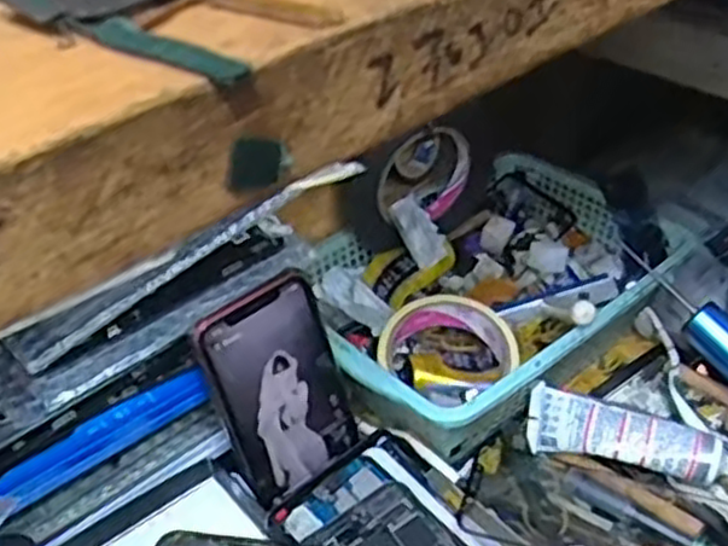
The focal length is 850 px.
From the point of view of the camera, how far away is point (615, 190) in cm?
63.6

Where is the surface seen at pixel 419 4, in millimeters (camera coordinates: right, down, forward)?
(7, -35, 110)

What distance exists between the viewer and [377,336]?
0.571 m

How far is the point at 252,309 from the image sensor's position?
464 millimetres

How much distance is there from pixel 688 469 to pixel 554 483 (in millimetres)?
78

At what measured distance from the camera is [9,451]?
0.410 m

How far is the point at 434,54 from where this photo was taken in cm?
11.5

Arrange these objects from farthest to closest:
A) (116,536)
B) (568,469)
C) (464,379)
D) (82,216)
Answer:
(464,379)
(568,469)
(116,536)
(82,216)

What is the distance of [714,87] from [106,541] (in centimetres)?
42.9

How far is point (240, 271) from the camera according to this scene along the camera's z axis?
1.558 ft

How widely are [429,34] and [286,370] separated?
0.387 m

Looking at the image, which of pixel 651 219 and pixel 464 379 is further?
pixel 651 219

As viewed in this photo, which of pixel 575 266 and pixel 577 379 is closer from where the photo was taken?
pixel 577 379

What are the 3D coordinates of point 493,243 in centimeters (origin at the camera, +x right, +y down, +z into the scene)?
(10.2, -2.3, 66.2)

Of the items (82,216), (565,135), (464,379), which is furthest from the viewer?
(565,135)

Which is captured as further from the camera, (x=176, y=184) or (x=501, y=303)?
(x=501, y=303)

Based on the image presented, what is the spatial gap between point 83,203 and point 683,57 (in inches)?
19.51

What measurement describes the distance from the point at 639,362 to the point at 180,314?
324 mm

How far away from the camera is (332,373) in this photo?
0.507 m

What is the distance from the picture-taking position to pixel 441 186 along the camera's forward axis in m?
0.668

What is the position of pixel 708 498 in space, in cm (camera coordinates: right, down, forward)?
(20.2, 13.2, 49.1)

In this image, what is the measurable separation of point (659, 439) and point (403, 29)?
444 millimetres

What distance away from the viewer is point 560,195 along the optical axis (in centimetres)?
66.8
